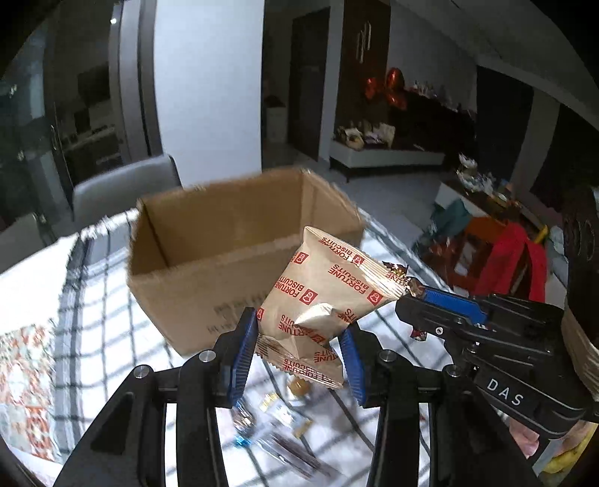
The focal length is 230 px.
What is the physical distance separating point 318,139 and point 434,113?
5.788ft

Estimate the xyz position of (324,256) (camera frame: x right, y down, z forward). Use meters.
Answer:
(0.014, 0.001, 0.118)

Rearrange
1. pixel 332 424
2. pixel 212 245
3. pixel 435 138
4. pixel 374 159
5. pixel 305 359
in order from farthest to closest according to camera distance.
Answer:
pixel 435 138
pixel 374 159
pixel 212 245
pixel 332 424
pixel 305 359

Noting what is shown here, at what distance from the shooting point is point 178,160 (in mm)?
1115

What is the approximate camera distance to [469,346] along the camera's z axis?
7.8 centimetres

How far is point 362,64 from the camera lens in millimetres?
1739

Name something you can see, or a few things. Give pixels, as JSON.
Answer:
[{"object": "open cardboard box", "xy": [239, 247]}]

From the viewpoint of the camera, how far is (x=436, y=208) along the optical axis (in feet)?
5.836

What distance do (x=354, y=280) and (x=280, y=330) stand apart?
0.136ft

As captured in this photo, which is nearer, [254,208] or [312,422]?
[312,422]

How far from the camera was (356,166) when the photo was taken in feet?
7.696

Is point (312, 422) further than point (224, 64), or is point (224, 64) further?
point (224, 64)

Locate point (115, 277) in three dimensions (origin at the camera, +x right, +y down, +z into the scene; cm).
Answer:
(-34.0, 4.2, 33.3)

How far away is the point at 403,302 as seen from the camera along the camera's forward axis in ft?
0.441

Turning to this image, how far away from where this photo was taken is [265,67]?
2518 millimetres

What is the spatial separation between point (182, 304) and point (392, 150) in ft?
8.785

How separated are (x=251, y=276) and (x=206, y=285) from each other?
4.0cm

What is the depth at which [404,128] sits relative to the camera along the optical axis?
2.340m
